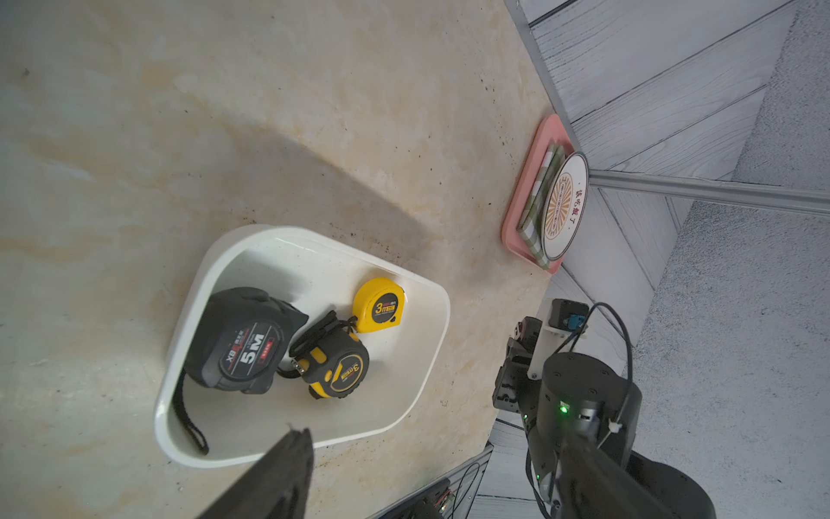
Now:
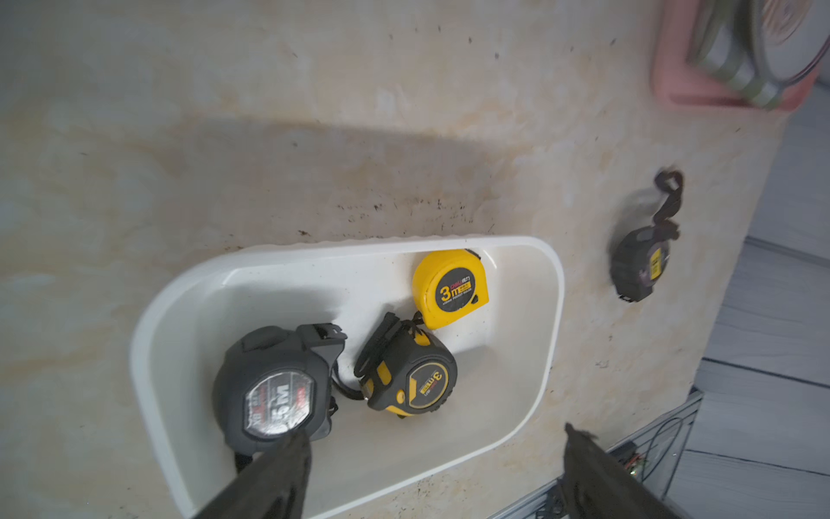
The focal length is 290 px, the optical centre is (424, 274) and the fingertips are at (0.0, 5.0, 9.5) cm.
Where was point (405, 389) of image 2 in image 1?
[333, 371]
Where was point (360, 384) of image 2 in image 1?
[292, 362]
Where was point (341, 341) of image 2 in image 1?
[305, 316]
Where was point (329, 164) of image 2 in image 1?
[337, 196]
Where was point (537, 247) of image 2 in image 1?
[442, 293]
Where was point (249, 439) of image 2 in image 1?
[219, 371]
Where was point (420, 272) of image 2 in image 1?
[366, 288]
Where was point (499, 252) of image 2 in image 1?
[415, 292]
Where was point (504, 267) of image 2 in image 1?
[413, 304]
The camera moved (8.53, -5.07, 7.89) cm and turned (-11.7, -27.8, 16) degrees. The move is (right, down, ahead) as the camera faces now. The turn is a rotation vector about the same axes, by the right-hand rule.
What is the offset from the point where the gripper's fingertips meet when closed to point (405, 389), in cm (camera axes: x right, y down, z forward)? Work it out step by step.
Same point in image 1: (333, 371)
Lens distortion: small
Without the rotation = (333, 371) rotated by (11.7, 27.8, -16) degrees = (497, 308)
Shift in x = 497 - 405 = 92 px
Pixels from centre = 497 - 424 = 73 px
Depth = (focal length * move right - pixels from centre * move ahead) / shift = (290 * 8.53 - 73 * 7.89) / 92 = (2473.7 - 575.97) / 92 = 1897.73 / 92 = 20.6 cm
Right of the camera ~ -1.4 cm
Down from the camera ~ 7.6 cm
From the fingertips = (right, down, depth) - fingertips = (-1.4, 7.6, 20.6) - (0.0, 5.0, 9.5) = (-1.4, 2.6, 11.1) cm
Between the fingers? no
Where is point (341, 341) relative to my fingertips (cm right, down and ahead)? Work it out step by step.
Same point in image 1: (305, 316)
Lens distortion: small
Without the rotation = (305, 316) rotated by (11.7, 27.8, -16) degrees = (458, 265)
Shift in x = 458 - 341 = 117 px
Pixels from centre = 458 - 424 = 34 px
Depth = (focal length * move right - pixels from centre * move ahead) / shift = (290 * 8.53 - 34 * 7.89) / 117 = (2473.7 - 268.26) / 117 = 2205.44 / 117 = 18.8 cm
Right of the camera ~ -5.4 cm
Down from the camera ~ 4.0 cm
From the fingertips = (right, down, depth) - fingertips = (-5.4, 4.0, 18.8) - (0.0, 5.0, 9.5) = (-5.4, -1.0, 9.3) cm
Between the fingers? no
